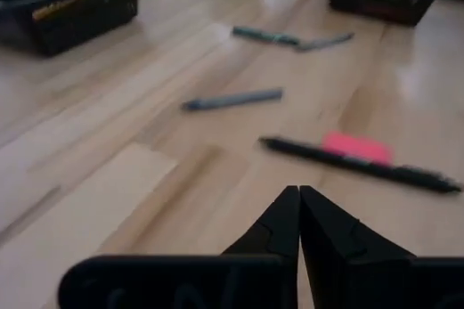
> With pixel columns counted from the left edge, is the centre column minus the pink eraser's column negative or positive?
negative
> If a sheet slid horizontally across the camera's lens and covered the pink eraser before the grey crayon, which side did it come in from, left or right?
right
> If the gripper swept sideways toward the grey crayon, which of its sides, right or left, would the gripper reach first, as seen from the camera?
right
